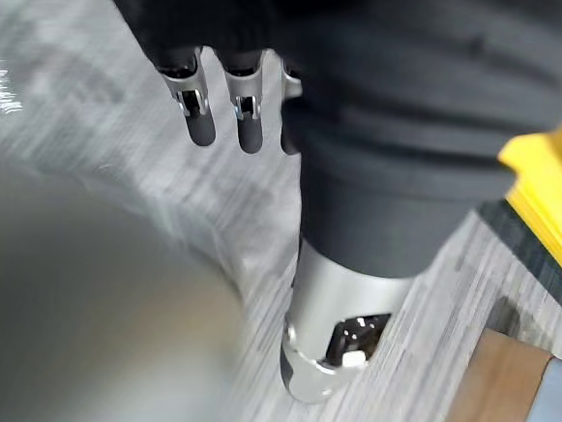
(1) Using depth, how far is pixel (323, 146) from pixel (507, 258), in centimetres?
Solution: 102.7 centimetres or so.
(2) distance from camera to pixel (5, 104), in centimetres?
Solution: I'd say 55.2 centimetres.
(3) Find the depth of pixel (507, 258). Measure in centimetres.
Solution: I'd say 84.2 centimetres.
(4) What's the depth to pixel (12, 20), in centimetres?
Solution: It's roughly 56.3 centimetres from the lens.
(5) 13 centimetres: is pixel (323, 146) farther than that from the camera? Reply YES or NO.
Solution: NO
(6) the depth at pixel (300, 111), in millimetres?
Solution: Estimated at 69 millimetres.
